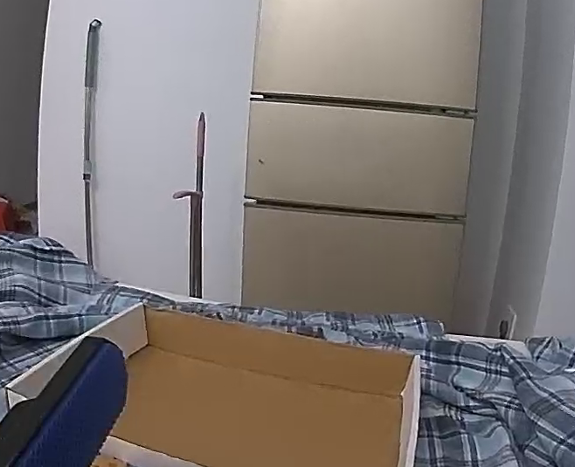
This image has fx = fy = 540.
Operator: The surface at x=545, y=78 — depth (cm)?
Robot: 135.1 centimeters
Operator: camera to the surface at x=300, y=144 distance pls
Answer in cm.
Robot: 121.8 centimeters
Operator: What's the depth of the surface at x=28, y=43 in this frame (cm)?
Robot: 321.4 centimeters
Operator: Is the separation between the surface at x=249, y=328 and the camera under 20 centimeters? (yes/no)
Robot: No
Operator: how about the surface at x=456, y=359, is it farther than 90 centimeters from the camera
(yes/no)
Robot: No
